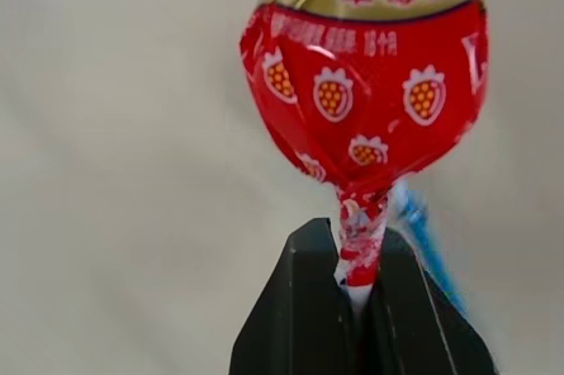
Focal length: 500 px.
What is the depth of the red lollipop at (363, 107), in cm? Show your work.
Physical size ≈ 2.9 cm
Edge pixels: (279, 147), (487, 50)
Size in the image = √((487 − 279)² + (147 − 50)²) = 230 px
Depth = focal length × physical size ÷ size in the image = 500 × 2.9 ÷ 230 = 6.3 cm
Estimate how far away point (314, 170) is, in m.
0.066
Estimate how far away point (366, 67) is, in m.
0.060
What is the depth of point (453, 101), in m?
0.062
